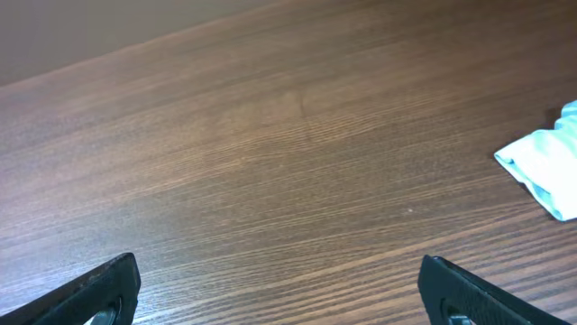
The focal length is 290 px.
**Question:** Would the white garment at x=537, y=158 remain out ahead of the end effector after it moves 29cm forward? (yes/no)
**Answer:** no

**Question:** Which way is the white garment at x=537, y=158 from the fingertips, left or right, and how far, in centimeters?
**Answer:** right 19.0cm

